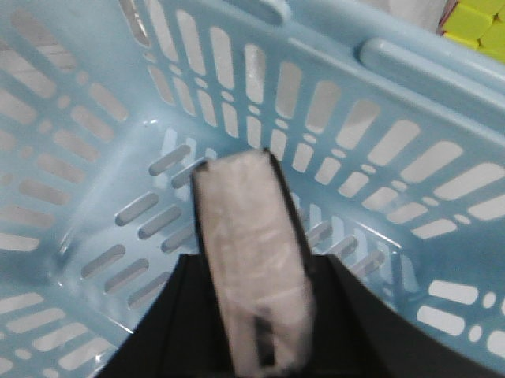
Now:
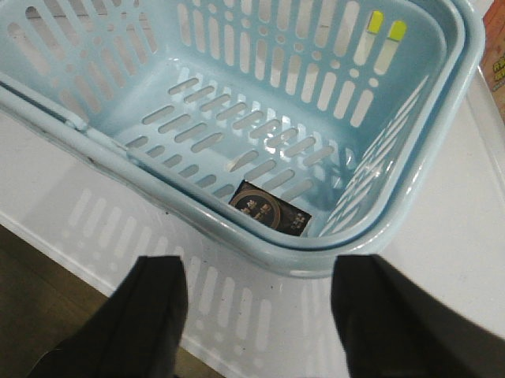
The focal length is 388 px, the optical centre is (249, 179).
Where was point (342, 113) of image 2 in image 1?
[401, 221]
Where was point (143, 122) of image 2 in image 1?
[116, 222]
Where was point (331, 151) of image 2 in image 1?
[380, 261]
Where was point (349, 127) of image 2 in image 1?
[408, 234]
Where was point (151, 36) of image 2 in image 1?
[115, 104]
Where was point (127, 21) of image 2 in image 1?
[71, 105]
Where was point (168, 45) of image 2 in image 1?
[142, 104]
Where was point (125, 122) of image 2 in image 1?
[92, 224]
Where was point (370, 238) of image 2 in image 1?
out of view
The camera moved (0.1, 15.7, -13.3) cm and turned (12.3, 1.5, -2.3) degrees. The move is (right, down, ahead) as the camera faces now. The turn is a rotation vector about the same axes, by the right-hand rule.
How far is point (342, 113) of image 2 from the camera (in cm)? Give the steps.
Same point in image 1: (401, 221)
Lens distortion: small
Without the rotation = (401, 221) rotated by (-12.3, -1.5, 2.3) degrees = (393, 314)
Parallax in y = 314 - 113 = 201 px
Pixels from centre = 314 - 179 = 135 px
Depth = (focal length * move down - pixels from centre * move ahead) / parallax = (388 * 15.7 - 135 * (-13.3)) / 201 = (6091.6 - (-1795.5)) / 201 = 7887.1 / 201 = 39.2 cm
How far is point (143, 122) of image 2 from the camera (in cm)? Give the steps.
Same point in image 1: (116, 222)
Lens distortion: small
Without the rotation = (116, 222) rotated by (-12.3, -1.5, 2.3) degrees = (94, 305)
Parallax in y = 305 - 122 = 183 px
Pixels from centre = 305 - 179 = 126 px
Depth = (focal length * move down - pixels from centre * move ahead) / parallax = (388 * 15.7 - 126 * (-13.3)) / 183 = (6091.6 - (-1675.8)) / 183 = 7767.4 / 183 = 42.4 cm
